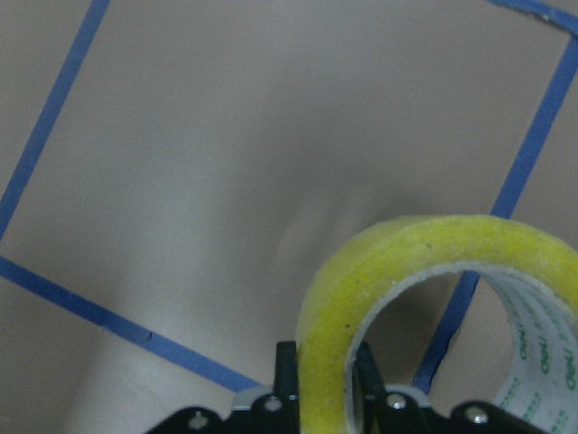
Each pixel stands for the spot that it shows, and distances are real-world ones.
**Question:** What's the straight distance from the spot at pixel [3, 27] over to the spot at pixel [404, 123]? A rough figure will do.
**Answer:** 23 cm

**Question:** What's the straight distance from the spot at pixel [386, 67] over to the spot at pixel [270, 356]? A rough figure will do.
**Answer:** 16 cm

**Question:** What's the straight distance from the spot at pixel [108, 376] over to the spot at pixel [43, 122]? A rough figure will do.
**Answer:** 14 cm

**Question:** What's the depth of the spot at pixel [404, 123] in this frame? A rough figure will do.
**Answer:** 22 cm

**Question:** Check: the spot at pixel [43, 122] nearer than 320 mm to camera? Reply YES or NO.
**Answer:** YES

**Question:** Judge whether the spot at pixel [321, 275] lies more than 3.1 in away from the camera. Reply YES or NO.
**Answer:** YES

